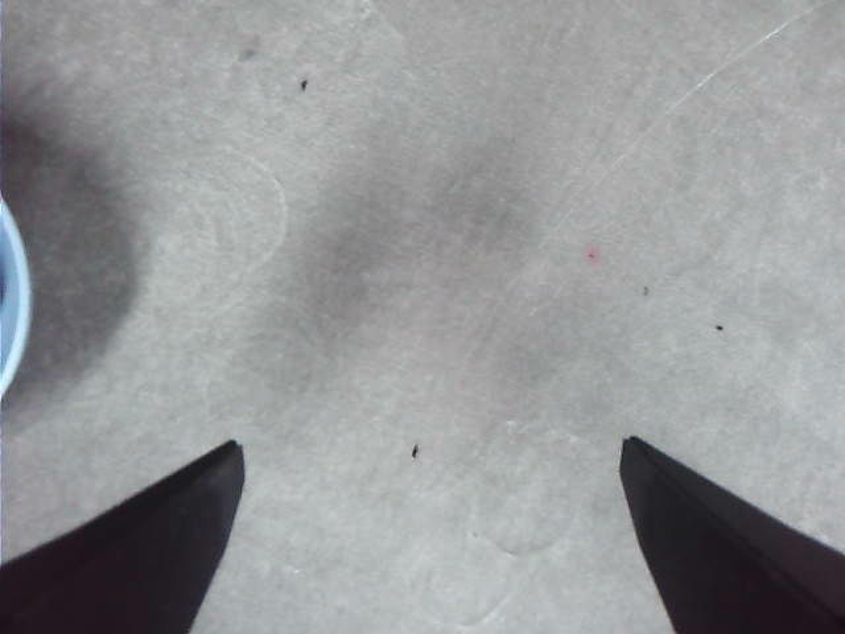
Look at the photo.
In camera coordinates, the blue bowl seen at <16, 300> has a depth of 171 mm.
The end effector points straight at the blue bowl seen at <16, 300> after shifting 120 mm left and 14 mm up.
